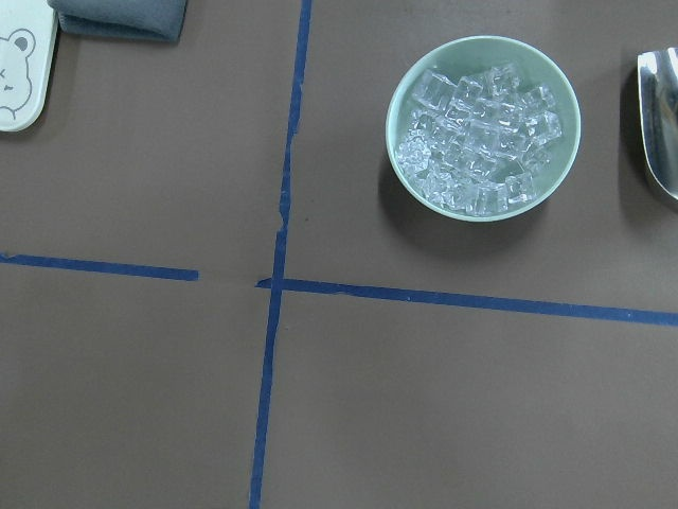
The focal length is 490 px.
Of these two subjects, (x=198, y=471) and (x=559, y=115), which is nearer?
(x=559, y=115)

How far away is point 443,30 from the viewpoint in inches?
16.46

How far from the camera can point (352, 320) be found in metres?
0.413

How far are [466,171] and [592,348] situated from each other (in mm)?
171

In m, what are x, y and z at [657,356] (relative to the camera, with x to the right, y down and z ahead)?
(0.245, 0.080, 0.377)

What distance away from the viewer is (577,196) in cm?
39.3

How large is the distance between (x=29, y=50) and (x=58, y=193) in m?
0.145

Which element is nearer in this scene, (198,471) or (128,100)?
(198,471)

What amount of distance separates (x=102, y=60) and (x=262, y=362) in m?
0.320

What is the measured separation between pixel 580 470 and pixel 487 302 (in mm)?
146

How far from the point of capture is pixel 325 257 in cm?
41.9

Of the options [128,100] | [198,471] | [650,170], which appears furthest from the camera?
[128,100]

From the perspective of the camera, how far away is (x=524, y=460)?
38.6 cm

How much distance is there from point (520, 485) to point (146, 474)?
31.6cm

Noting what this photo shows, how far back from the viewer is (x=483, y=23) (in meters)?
0.414

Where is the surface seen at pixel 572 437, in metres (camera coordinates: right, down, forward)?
(0.181, 0.144, 0.382)

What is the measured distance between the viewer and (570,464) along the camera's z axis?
38.1cm

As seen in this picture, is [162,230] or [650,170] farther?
[162,230]

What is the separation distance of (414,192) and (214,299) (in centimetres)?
20.0

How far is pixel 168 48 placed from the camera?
17.86 inches

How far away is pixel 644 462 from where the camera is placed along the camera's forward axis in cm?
37.3

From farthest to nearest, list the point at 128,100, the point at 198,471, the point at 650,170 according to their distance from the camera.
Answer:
1. the point at 128,100
2. the point at 198,471
3. the point at 650,170

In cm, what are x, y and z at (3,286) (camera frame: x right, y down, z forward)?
(-31.9, 3.2, 46.3)
